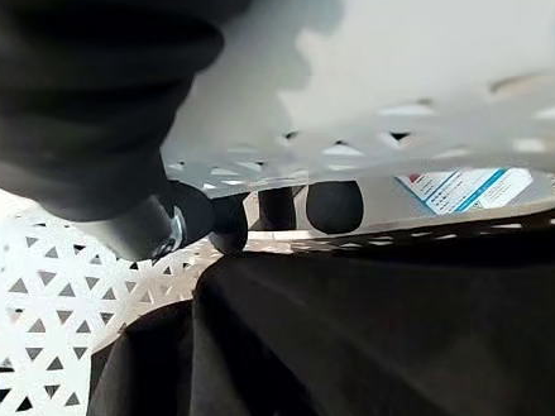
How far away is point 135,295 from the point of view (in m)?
0.17

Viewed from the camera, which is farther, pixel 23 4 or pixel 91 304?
pixel 91 304

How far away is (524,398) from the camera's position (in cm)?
6.4

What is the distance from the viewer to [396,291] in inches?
3.40

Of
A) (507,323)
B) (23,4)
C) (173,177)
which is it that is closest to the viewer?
(23,4)

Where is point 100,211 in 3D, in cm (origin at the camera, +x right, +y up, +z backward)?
(-3.7, -0.1, -8.4)

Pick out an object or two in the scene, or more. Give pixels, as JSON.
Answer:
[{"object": "basket wall", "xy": [44, 333]}]

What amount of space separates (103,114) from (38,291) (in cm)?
11.0

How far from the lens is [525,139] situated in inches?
2.49

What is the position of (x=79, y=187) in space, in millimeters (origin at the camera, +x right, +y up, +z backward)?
(-37, 4, -76)

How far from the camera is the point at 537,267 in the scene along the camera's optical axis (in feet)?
0.24

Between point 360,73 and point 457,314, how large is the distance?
1.93 inches

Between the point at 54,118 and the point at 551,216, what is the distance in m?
0.09

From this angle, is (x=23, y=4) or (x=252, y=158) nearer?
(x=23, y=4)

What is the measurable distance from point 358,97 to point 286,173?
3.0 cm

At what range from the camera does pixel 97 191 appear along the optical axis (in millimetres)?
79

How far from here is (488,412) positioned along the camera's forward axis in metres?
0.07

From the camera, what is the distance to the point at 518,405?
64 mm
